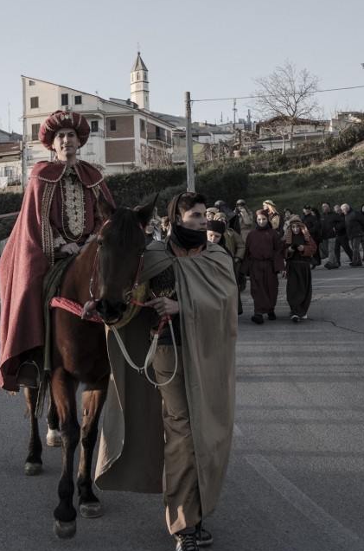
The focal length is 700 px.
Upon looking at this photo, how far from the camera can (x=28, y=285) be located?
16.0ft

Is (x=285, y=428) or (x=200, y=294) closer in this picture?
(x=200, y=294)

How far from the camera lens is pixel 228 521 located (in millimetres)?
4364

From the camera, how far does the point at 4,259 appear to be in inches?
215

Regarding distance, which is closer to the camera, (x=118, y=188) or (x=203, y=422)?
(x=203, y=422)

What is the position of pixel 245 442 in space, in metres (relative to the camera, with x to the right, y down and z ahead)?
(0.55, 1.45, 6.05)

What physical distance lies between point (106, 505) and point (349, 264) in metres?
18.9

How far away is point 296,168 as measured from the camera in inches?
1940

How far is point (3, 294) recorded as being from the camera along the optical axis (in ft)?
17.6

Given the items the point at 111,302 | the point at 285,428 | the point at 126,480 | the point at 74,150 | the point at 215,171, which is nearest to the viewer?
the point at 111,302

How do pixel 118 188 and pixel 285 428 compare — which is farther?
pixel 118 188

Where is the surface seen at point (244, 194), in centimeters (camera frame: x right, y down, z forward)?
(367, -479, 4123)

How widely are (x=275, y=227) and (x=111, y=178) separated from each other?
111 feet

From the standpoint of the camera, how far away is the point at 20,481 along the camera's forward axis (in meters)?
5.15

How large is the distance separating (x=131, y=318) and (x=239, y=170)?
3732cm

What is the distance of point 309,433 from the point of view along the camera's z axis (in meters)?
6.30

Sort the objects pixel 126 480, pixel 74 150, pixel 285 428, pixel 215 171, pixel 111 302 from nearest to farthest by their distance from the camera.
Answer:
pixel 111 302, pixel 126 480, pixel 74 150, pixel 285 428, pixel 215 171

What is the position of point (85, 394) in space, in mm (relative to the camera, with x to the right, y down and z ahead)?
(-680, 831, 4891)

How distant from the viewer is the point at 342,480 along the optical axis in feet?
16.6

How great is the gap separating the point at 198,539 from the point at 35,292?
200 cm

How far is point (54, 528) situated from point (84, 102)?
74.5 m

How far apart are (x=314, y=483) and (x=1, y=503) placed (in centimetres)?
219

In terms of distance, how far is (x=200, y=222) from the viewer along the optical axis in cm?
429
